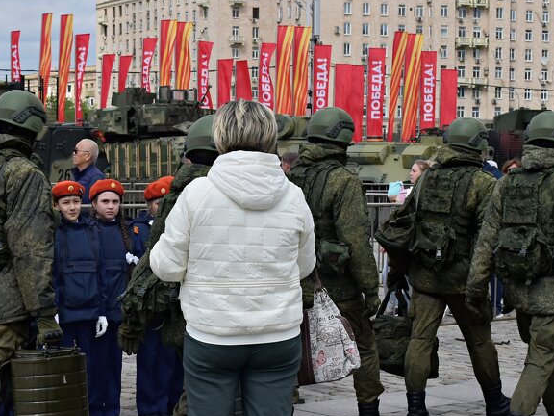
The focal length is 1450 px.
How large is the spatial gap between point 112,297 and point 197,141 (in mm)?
2936

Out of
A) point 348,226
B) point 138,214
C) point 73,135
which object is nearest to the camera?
point 348,226

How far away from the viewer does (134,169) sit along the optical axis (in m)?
30.9

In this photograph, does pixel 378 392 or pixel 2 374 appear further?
pixel 378 392

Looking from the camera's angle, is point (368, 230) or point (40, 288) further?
point (368, 230)

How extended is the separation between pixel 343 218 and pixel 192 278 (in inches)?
100

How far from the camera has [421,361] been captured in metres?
9.39

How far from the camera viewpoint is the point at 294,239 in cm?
603

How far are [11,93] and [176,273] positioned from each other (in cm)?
165

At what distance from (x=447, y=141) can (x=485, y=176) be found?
1.21 feet

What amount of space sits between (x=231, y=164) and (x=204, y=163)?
3.26 ft

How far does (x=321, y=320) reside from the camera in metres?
7.18

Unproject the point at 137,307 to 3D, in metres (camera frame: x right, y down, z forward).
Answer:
(-0.63, 0.45, 6.55)

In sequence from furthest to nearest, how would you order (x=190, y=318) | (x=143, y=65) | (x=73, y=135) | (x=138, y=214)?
(x=143, y=65) > (x=73, y=135) > (x=138, y=214) > (x=190, y=318)

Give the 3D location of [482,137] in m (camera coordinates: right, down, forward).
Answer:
(1.31, -0.45, 9.41)

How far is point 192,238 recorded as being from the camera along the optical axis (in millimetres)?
5922

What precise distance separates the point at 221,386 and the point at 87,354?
11.8ft

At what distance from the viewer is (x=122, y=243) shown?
9747mm

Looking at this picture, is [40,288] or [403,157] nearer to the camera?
[40,288]

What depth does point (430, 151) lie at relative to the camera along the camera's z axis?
1141 inches

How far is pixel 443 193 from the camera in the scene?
9.25 m

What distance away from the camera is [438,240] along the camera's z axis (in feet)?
30.0

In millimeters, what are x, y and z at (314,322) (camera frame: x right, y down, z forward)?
(187, 563, 7180)
